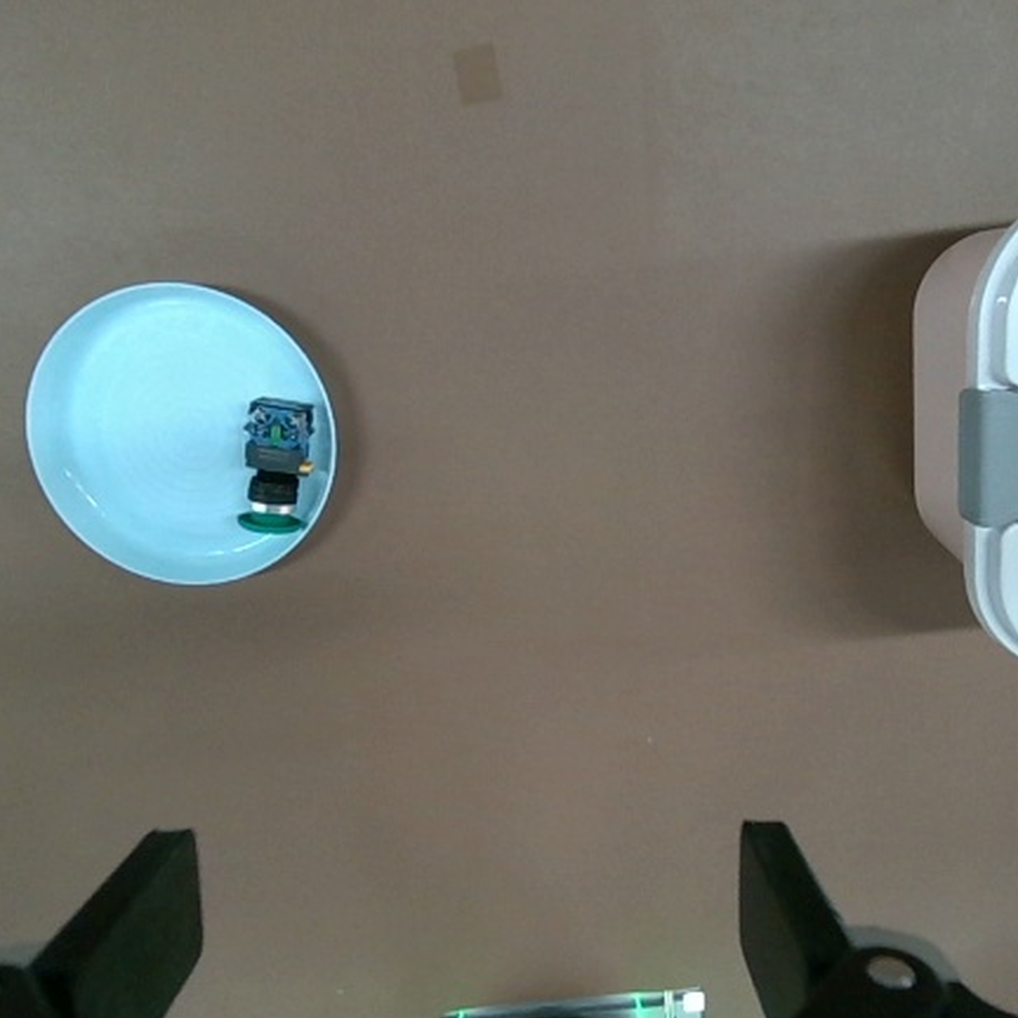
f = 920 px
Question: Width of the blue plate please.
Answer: 185 mm

